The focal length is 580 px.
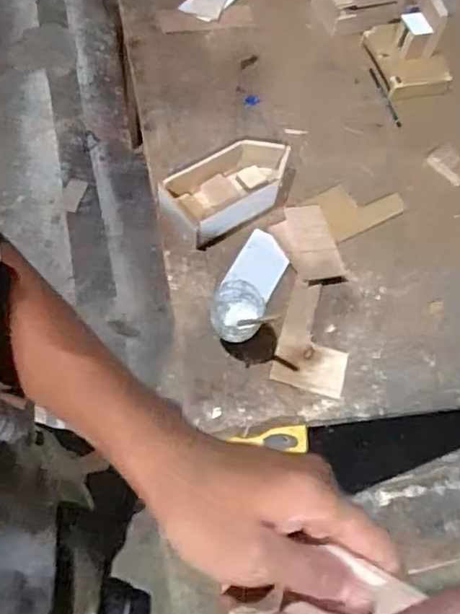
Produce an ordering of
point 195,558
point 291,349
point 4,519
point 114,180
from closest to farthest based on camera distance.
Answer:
point 195,558 < point 4,519 < point 291,349 < point 114,180

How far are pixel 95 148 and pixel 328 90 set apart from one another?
3.378 ft

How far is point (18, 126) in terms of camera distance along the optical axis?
73.43 inches

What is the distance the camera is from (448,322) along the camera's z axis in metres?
0.81

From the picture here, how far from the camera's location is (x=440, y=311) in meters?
0.81

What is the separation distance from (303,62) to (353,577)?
0.95 meters

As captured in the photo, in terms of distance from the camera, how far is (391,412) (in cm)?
73.5

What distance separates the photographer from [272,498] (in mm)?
277

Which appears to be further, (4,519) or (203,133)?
(203,133)

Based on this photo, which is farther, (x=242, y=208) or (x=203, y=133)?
(x=203, y=133)

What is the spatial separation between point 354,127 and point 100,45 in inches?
54.08

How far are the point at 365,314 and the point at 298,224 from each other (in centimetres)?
15.8

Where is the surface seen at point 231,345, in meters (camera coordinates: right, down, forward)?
(0.003, 0.046, 0.756)

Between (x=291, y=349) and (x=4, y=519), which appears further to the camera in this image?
(x=291, y=349)

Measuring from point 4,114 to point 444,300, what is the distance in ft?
5.32

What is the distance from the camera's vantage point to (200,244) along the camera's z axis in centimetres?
81.2

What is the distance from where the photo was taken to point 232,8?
40.74 inches

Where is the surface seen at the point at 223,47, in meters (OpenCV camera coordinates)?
(-0.010, -0.471, 0.994)

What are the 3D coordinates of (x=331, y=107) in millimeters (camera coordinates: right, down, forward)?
(177, -350, 965)

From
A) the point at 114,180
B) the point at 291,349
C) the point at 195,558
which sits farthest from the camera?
the point at 114,180

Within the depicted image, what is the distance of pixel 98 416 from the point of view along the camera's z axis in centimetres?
31.8

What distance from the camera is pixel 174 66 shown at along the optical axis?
0.99 metres
